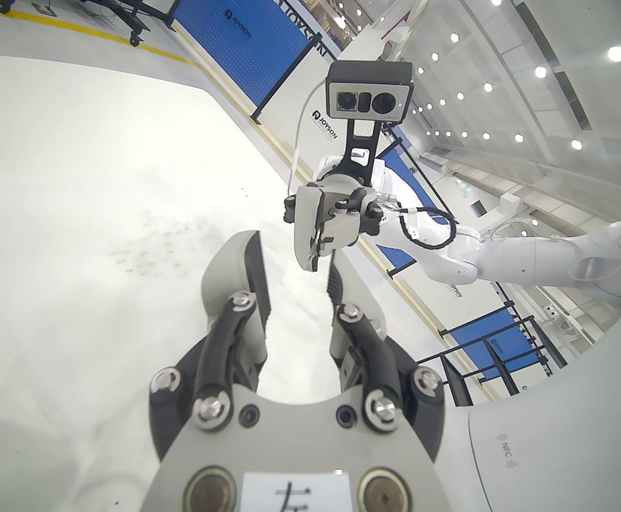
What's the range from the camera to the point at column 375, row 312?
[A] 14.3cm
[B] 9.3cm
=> B
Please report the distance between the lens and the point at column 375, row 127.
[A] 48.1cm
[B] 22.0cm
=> B
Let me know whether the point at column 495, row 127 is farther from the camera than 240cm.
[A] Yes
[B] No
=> A
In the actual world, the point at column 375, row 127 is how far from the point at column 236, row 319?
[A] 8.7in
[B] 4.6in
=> A
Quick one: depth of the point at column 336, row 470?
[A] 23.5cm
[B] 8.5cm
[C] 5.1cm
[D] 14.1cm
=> C
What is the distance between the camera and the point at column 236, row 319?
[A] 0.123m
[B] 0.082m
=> B
